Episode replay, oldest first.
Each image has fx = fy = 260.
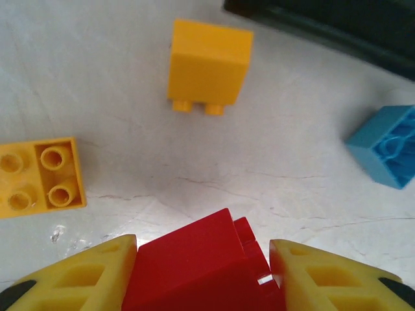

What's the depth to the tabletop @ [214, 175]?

About 5.5 inches.

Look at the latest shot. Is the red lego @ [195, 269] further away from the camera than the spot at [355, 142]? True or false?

False.

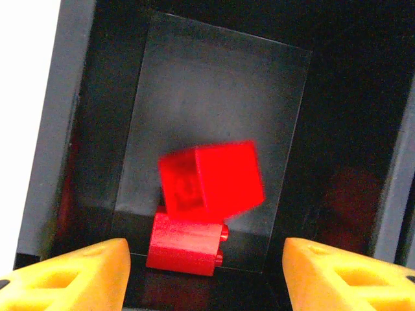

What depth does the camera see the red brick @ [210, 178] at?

About 4.7 inches.

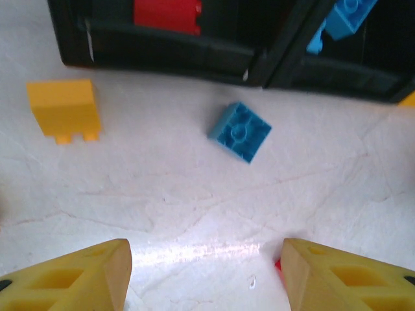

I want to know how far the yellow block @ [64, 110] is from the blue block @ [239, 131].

About 4.5 inches.

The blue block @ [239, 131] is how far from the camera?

About 7.4 inches.

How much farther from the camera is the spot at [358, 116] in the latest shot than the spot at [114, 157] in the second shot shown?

4.0 inches.

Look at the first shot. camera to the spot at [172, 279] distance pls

About 2.9 inches.

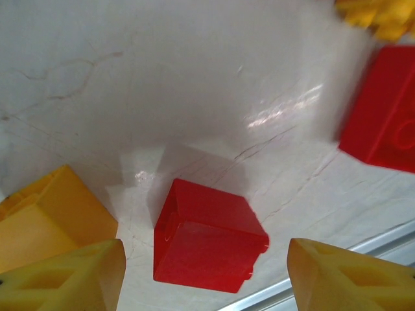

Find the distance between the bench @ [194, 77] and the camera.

About 4.1 inches.

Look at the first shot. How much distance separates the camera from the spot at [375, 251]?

About 6.5 inches.

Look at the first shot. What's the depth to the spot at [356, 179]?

About 6.1 inches.

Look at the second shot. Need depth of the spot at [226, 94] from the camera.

About 6.0 inches.

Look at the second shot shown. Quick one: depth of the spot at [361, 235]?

About 3.6 inches.

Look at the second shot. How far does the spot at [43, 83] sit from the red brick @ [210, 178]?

About 4.4 inches.

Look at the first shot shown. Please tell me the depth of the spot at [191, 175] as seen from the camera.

About 5.4 inches.

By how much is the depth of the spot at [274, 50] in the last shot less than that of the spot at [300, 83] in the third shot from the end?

2.0 inches.

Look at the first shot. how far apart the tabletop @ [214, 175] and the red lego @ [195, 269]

About 2.8 inches.

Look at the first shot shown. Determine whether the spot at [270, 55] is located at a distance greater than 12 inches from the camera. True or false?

False.

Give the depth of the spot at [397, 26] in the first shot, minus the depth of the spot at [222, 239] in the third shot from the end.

-1.7 inches.

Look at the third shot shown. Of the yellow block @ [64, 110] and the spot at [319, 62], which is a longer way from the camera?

The spot at [319, 62].

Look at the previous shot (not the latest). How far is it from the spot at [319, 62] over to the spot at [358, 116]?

About 4.0 inches.

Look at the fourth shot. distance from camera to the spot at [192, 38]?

About 3.8 inches.

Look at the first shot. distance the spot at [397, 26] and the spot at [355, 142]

About 2.3 inches.

